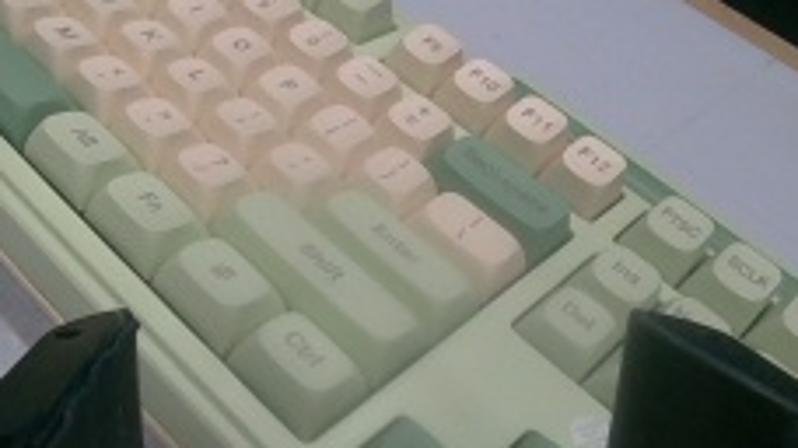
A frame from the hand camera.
**Toward the Ctrl key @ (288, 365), does the keyboard @ (239, 155) need to move up or down in the image?**
down

**Assuming the camera doesn't move, which way should the keyboard @ (239, 155) be pushed sideways so it sits in the horizontal centre of the image?**
right

**Hey, can you tell me if the Ctrl key is narrower than 0.5 inches? (yes/no)**
no

